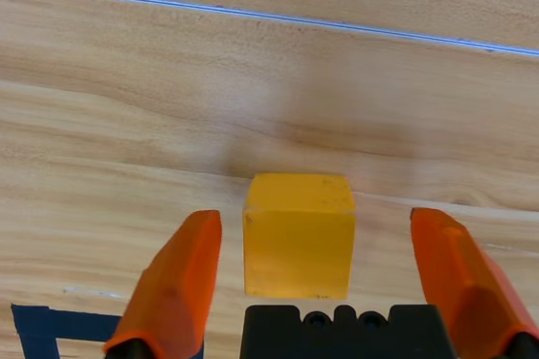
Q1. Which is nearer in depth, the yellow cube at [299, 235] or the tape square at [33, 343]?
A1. The closer one is the yellow cube.

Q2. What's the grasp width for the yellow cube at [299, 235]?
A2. 38 millimeters or so.

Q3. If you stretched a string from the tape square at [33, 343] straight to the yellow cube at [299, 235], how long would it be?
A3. The distance is about 183 millimeters.

